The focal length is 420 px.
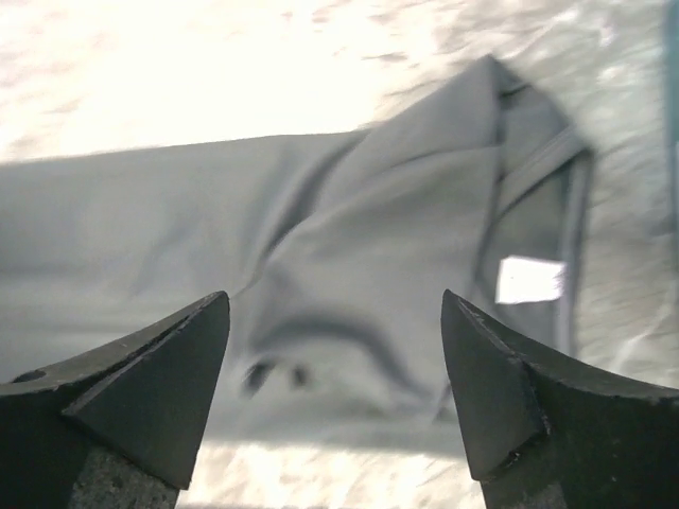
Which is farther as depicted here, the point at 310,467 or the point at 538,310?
the point at 310,467

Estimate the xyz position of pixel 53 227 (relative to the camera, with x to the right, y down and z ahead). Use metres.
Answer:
(-0.211, -0.018, 0.296)

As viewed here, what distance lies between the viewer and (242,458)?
30.8 cm

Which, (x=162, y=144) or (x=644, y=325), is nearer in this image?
(x=644, y=325)

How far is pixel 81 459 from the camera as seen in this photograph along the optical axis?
6.8cm

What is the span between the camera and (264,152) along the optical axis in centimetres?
25.0

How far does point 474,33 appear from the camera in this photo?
0.212m

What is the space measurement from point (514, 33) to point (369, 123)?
0.085 meters

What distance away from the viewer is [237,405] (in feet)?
0.975

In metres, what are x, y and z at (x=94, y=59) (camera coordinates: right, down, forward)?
(-0.160, -0.121, 0.260)

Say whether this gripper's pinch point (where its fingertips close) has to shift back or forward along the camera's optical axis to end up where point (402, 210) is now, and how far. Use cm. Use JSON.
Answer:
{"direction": "forward", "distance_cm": 9.1}

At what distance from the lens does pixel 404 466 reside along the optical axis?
0.916 ft

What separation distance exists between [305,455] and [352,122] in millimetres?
228

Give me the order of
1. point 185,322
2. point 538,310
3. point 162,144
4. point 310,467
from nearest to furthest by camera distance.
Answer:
point 185,322, point 538,310, point 162,144, point 310,467

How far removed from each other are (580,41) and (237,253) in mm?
224

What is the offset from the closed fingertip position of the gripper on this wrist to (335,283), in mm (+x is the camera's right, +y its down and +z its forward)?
(-2, 1, 110)

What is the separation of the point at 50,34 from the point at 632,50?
0.336m

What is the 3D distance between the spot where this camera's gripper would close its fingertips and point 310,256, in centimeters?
11.2

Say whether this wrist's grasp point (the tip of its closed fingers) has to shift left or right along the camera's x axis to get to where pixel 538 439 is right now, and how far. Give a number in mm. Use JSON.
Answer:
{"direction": "right", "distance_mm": 39}

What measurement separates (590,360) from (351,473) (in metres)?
0.173

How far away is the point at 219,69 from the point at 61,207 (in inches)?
6.08

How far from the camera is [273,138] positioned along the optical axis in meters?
0.247

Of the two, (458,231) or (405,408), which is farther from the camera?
(405,408)

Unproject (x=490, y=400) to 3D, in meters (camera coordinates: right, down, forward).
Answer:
(0.033, 0.034, 0.096)

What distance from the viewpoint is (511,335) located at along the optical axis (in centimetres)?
10.2

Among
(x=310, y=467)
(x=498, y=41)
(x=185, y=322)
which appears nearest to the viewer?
(x=185, y=322)

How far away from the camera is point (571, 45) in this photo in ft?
0.670
